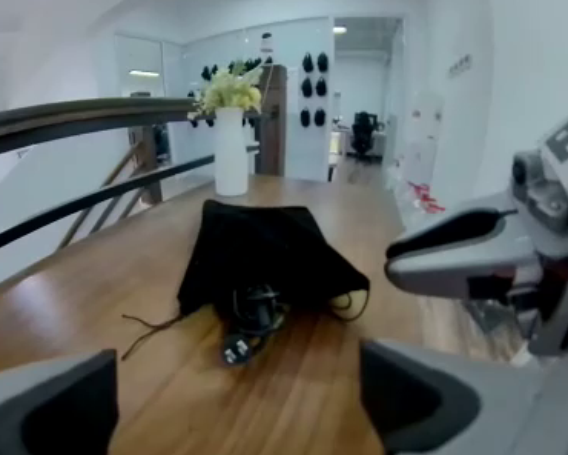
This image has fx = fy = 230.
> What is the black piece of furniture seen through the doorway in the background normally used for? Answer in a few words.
Sitting at a desk
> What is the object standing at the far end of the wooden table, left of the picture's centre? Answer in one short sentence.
It is a white vase holding pale yellow and white flowers.
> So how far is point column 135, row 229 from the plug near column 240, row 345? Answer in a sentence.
The distance is about 0.384 metres.
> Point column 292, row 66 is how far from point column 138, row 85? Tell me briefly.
Best guess: 2.317 metres.
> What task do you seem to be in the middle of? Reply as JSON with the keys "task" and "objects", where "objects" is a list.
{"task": "putting a power cable into a drawstring bag or taking it out", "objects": ["black drawstring bag", "black power cable"]}
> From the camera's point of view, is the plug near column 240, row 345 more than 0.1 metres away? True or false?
true
